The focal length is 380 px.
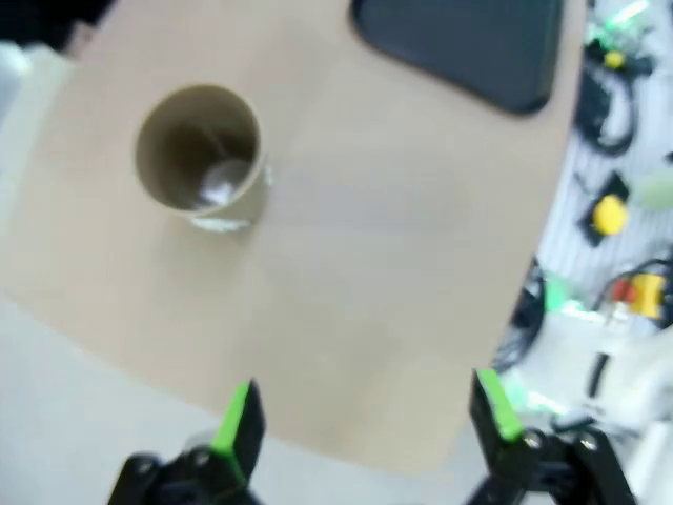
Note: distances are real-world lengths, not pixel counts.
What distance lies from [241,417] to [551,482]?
0.308 ft

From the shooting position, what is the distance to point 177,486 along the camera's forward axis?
80 millimetres

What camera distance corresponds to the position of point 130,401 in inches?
44.55

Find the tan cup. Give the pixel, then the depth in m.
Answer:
(199, 155), 0.318 m

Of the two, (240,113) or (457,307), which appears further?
(457,307)

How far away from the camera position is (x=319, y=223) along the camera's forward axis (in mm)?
380

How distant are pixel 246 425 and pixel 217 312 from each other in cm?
27.5

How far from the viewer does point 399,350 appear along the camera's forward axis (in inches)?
15.31

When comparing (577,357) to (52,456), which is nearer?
(577,357)

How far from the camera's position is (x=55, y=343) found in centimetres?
111.0

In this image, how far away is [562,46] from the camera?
0.405 metres

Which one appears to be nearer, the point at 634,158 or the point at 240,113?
the point at 240,113

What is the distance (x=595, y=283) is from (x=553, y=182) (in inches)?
10.77

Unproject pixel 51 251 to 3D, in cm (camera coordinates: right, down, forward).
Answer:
(-32.4, -0.9, 35.2)

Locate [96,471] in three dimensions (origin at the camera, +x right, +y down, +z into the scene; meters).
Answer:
(-0.928, 0.820, 1.114)

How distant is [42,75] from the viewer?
118.6 centimetres

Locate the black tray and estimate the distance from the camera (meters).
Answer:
[469, 46], 0.392 meters

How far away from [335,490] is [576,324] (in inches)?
37.42

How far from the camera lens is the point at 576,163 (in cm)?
56.1
